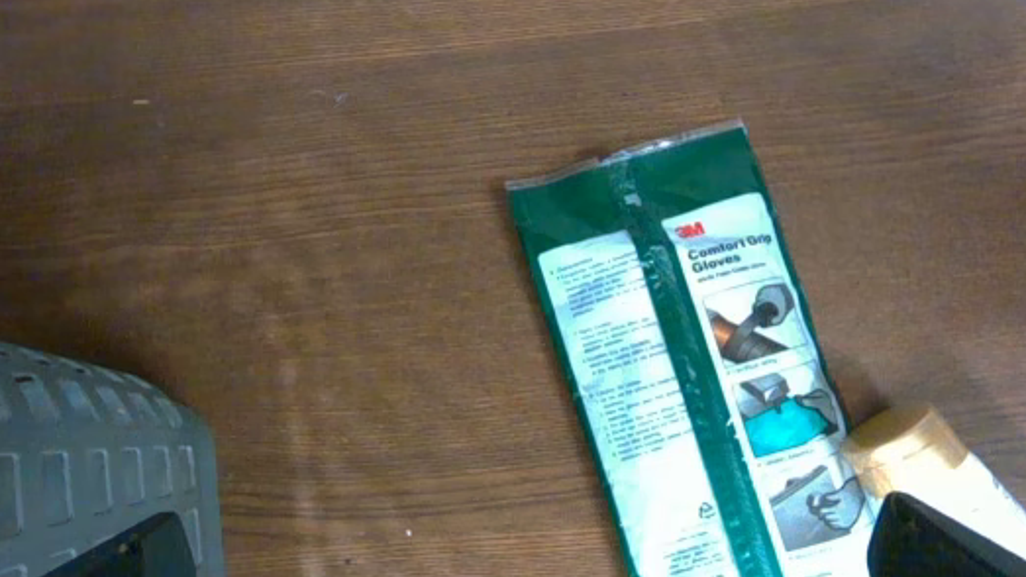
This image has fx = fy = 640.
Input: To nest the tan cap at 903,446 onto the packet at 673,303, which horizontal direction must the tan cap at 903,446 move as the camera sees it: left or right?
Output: left
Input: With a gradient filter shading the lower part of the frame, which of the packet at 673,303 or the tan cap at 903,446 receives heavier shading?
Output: the tan cap
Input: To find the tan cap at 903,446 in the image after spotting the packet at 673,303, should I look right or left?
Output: right
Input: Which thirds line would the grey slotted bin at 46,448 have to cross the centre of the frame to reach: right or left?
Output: right
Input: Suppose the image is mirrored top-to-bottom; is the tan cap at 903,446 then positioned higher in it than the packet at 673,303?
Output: yes
